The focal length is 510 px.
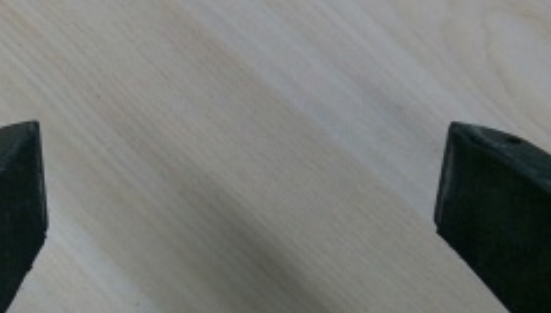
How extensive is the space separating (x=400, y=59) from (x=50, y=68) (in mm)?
114

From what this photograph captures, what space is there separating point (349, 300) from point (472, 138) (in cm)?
7.5

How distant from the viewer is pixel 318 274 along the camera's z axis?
0.509 ft

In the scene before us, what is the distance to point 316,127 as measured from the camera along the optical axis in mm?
163

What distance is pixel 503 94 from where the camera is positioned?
174mm

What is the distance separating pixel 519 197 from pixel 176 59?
0.108 meters

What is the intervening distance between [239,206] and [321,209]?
0.025m

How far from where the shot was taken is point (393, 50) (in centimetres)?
17.1

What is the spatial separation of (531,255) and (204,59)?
108 mm

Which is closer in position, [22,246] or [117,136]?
[22,246]

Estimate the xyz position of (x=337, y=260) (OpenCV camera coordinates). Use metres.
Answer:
(0.017, 0.030, 0.157)

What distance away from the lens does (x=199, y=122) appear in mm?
158

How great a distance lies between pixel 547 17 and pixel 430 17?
1.54 inches

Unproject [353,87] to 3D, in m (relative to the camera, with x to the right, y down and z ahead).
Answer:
(0.024, -0.022, 0.167)

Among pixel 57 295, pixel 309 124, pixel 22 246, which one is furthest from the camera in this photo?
pixel 309 124

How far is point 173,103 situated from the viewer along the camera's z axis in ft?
0.516

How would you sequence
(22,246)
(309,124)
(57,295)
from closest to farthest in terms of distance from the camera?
(22,246) → (57,295) → (309,124)

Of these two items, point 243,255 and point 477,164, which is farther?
point 243,255

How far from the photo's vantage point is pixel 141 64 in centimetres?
15.8

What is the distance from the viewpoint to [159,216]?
15.1 cm

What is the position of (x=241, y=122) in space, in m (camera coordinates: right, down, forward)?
(-0.011, -0.011, 0.160)

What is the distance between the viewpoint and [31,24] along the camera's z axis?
0.155 meters

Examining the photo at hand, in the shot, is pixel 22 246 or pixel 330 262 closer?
pixel 22 246
